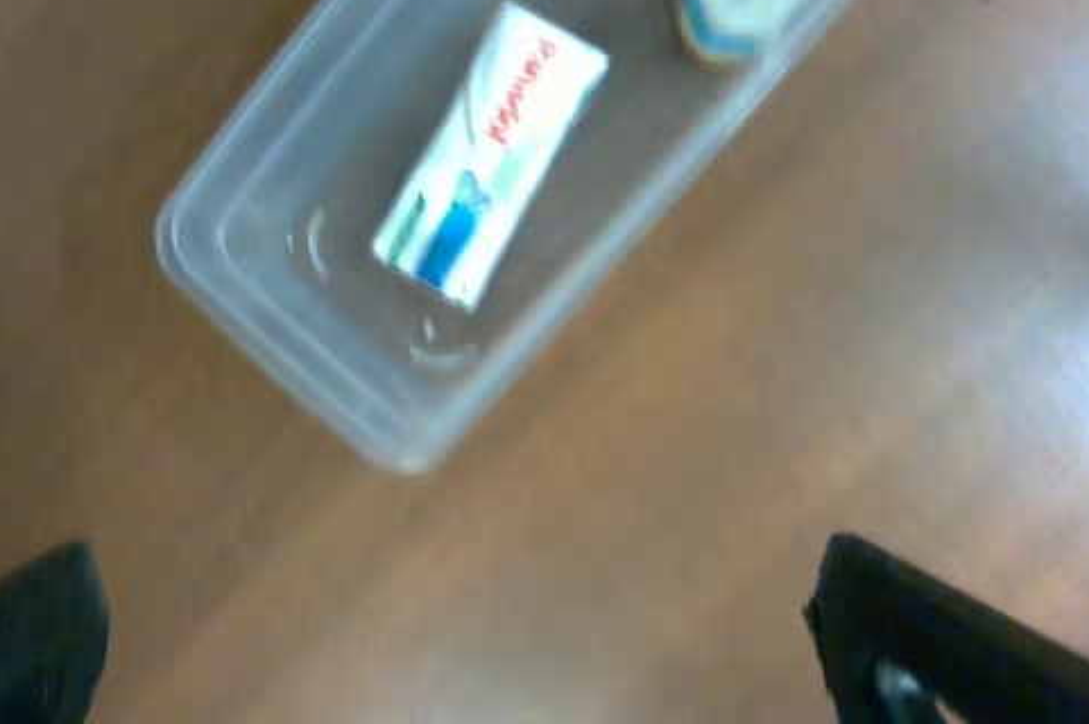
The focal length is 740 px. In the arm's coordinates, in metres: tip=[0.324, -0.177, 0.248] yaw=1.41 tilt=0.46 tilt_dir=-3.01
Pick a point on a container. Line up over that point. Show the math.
Container: pixel (397, 363)
Spot straight below the gripper: (539, 381)
Error right in the image ≈ -0.068 m
Error up in the image ≈ 0.007 m
Image right, in the arm's axes = (cos(yaw), sin(yaw)) = (cos(1.41), sin(1.41)) = (0.160, 0.987)
Image up, in the arm's axes = (-sin(yaw), cos(yaw)) = (-0.987, 0.160)
Move = error right * image right + error up * image up = -0.068 * (0.160, 0.987) + 0.007 * (-0.987, 0.160) = (-0.018, -0.066) m
Target = tip + move = (0.324, -0.177) + (-0.018, -0.066) = (0.306, -0.243) m
Length of the move = sqrt((-0.018)^2 + (-0.066)^2) = 0.068 m
Lined up before the move (within 0.02 m)? 0.068 >= 0.02, so no
